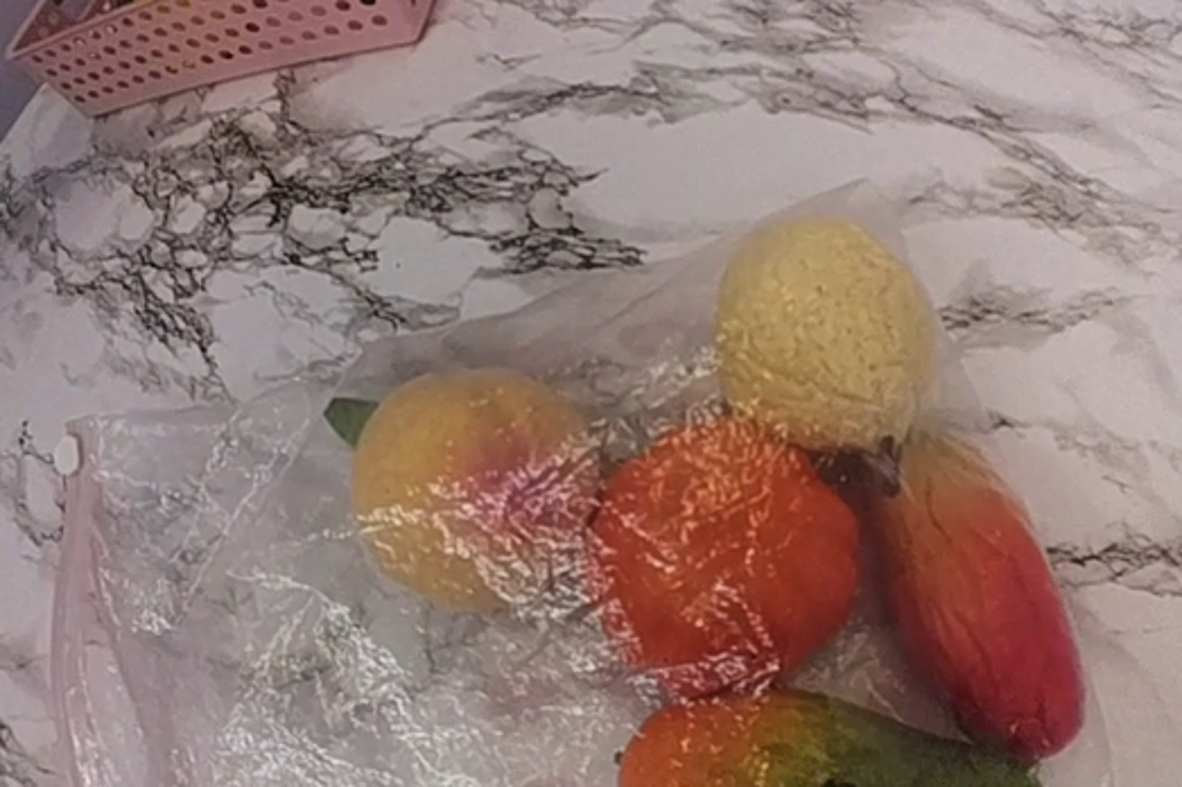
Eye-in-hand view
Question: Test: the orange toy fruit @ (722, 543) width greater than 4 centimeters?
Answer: Yes.

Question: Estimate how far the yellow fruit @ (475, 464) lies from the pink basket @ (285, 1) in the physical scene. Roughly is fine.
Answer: 31 centimeters.

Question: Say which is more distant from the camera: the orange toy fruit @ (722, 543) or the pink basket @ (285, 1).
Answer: The pink basket.

